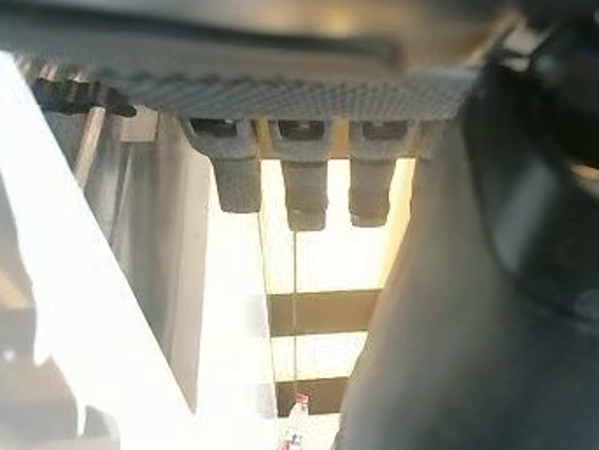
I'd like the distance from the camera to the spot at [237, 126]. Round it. 10cm
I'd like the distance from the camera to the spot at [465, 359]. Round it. 5cm
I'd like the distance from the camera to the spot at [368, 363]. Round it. 7cm
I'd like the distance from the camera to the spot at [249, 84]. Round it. 7cm
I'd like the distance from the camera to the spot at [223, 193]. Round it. 13cm
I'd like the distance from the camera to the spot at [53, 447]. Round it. 10cm
